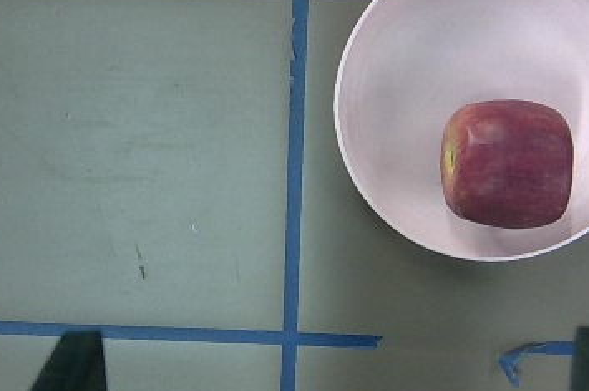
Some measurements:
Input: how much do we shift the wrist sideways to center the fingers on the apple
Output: 10.3 centimeters right
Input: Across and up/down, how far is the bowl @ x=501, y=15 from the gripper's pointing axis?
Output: 11.6 centimeters right, 6.1 centimeters up
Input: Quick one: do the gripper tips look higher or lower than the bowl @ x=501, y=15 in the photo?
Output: lower
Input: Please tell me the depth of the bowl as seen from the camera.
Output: 47.3 centimeters
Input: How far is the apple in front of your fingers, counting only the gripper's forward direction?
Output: 26.5 centimeters
